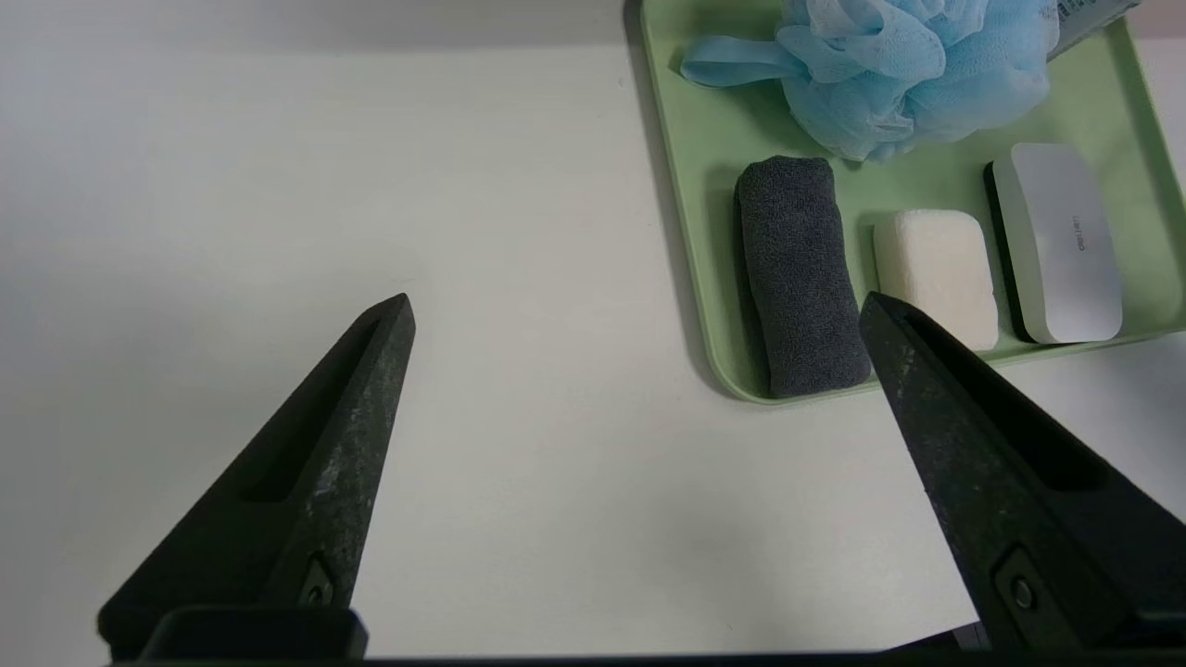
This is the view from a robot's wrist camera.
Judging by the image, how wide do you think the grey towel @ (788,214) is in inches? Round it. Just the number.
2
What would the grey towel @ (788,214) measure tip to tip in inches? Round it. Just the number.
5
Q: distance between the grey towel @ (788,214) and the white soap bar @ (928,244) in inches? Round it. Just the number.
4
